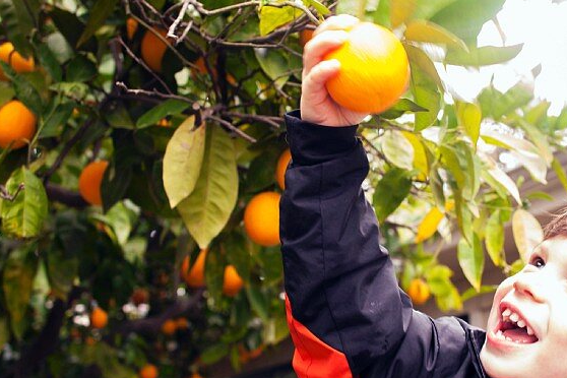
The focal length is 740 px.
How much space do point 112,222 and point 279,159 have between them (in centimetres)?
82

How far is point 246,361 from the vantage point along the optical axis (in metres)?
5.37

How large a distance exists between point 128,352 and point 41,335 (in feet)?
5.06

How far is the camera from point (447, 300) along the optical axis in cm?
250

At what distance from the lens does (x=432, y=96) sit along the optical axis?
100 centimetres

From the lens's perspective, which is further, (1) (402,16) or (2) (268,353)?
(2) (268,353)

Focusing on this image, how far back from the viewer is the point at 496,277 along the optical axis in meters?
3.51

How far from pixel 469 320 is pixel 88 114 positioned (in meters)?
2.41

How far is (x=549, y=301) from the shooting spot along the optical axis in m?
0.96

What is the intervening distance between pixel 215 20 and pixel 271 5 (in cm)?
32

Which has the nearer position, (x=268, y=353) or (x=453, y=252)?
(x=453, y=252)

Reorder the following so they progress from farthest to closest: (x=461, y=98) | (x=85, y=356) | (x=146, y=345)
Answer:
(x=146, y=345)
(x=85, y=356)
(x=461, y=98)

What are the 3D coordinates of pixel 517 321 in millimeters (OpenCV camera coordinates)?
(324, 184, 989)

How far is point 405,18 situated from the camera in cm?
90

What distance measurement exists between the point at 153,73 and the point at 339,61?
2.08 ft

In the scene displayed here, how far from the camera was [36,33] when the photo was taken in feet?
4.98

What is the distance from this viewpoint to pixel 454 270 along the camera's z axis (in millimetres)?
3603

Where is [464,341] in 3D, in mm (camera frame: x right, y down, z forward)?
(278, 235, 1102)

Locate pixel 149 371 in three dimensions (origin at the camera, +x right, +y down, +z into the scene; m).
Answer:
(-0.81, 1.12, 4.65)

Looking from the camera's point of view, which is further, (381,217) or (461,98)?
(381,217)

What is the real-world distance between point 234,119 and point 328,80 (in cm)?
57

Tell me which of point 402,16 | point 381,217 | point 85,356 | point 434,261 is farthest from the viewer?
point 85,356

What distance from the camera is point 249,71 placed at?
1461mm
